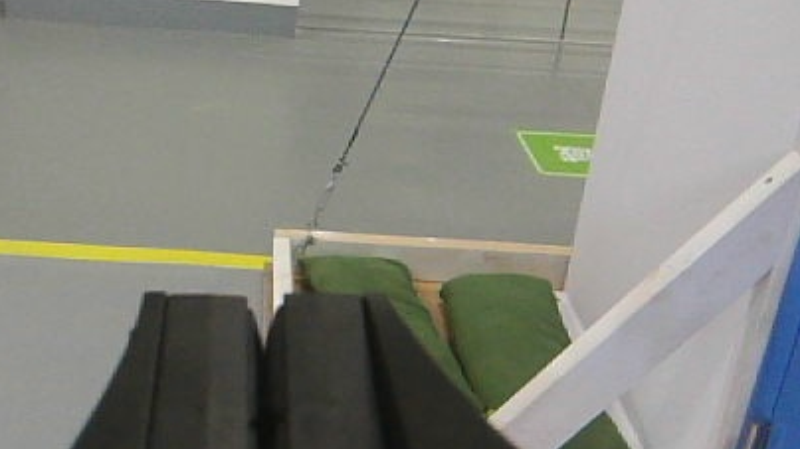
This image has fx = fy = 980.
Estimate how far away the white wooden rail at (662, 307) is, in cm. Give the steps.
Real span ≈ 8.3 cm
Endpoints: (641, 283), (688, 337)
Apparent span = √((688 - 641)² + (337 - 283)²) = 72 px
Depth = focal length × real span / apparent span = 980 × 8.3 / 72 = 113.0 cm
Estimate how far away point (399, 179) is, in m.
2.303
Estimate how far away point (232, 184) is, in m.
2.199
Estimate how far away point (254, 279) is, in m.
1.839
